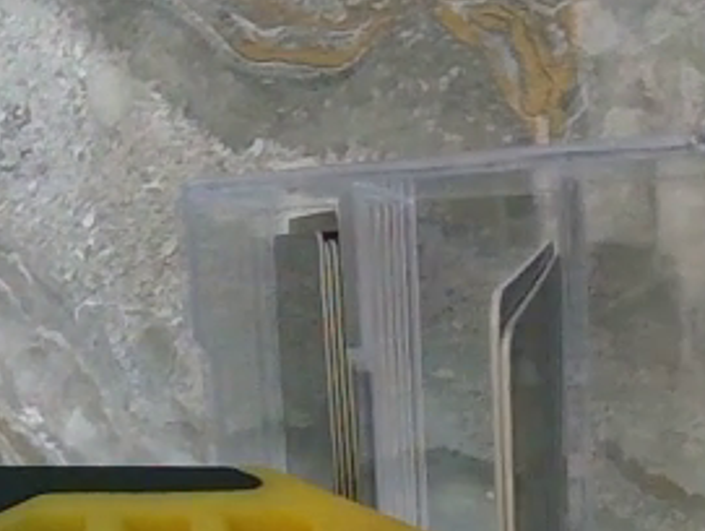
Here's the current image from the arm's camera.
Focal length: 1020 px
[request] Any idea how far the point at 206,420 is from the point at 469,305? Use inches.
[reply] roughly 2.8 inches
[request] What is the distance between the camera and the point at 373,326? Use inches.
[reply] roughly 6.9 inches
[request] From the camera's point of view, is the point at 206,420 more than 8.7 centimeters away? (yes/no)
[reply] yes
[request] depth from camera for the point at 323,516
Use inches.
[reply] roughly 4.7 inches
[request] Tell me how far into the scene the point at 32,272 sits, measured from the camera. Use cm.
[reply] roughly 23.9 centimeters
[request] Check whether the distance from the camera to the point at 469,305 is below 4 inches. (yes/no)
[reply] no
